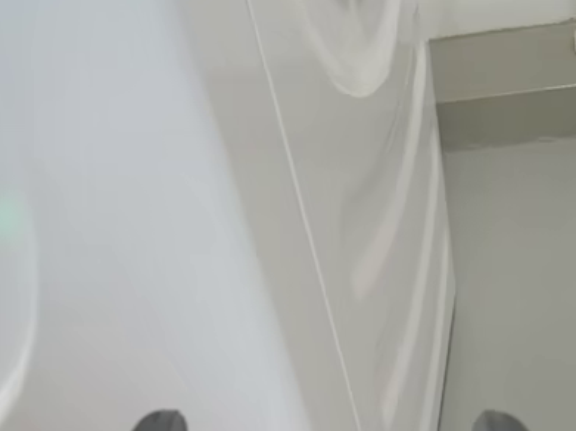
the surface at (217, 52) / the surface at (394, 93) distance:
24.5 centimetres
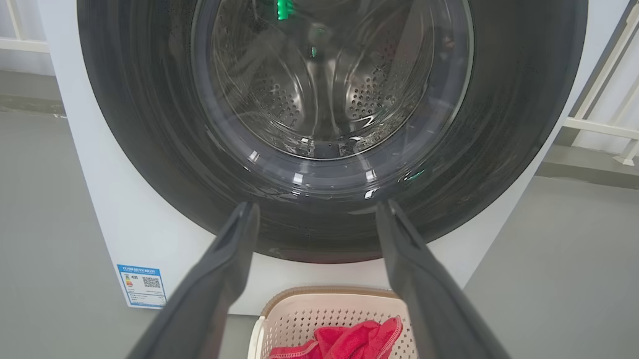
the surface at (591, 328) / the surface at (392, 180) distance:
65.7 centimetres
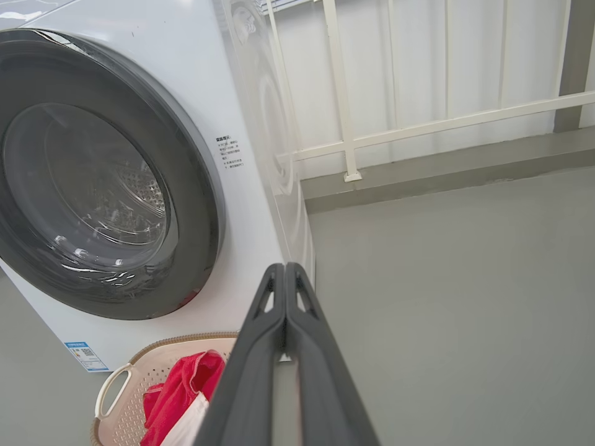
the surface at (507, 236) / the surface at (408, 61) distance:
72.8 centimetres
